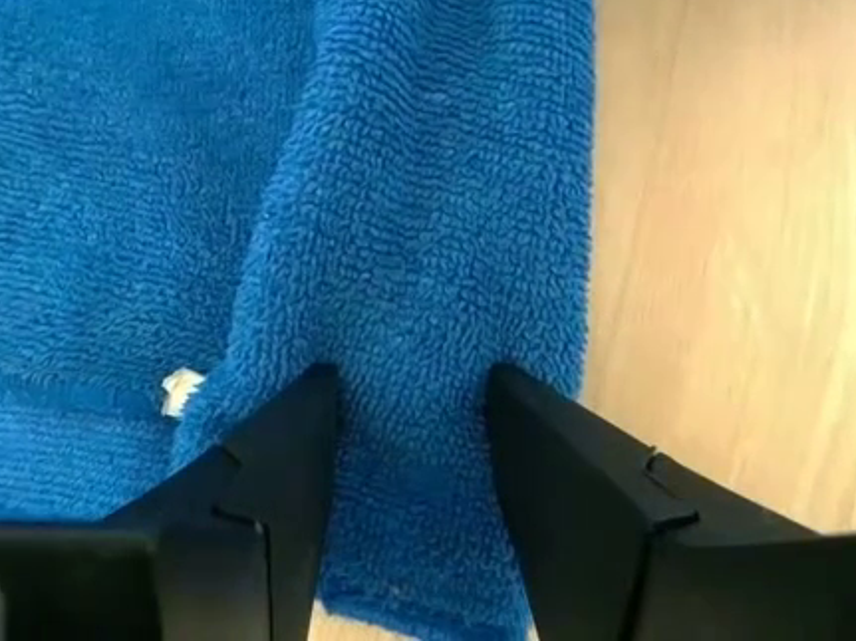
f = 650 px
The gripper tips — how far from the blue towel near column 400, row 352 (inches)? 0.6 inches.
